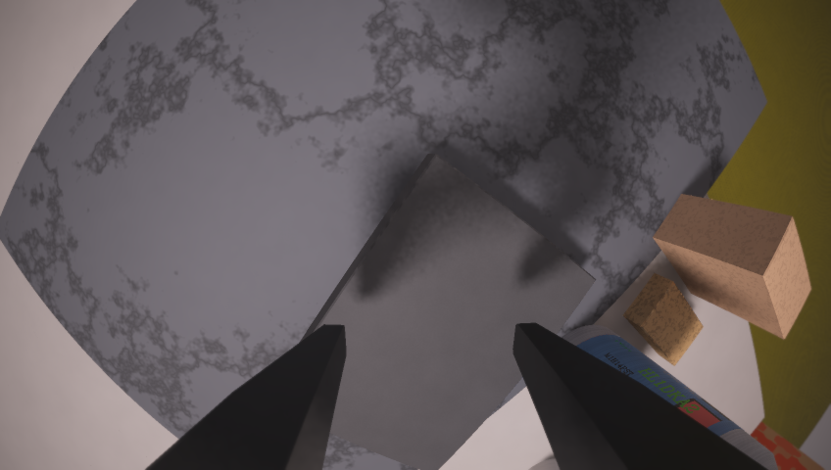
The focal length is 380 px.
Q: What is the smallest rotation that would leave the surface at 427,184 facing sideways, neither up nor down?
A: Roughly 90 deg.
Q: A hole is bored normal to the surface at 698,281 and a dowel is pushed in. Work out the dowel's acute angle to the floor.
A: Roughly 0 deg.
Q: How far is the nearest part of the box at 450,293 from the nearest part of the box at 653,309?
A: Roughly 5.5 cm.
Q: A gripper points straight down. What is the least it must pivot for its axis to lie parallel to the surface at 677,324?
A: Roughly 90 deg.
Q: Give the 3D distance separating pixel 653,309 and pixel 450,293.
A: Roughly 13.5 cm.
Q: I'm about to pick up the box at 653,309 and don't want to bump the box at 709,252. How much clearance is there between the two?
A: Roughly 1.3 cm.
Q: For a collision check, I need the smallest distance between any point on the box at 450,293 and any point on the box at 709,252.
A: Roughly 6.0 cm.
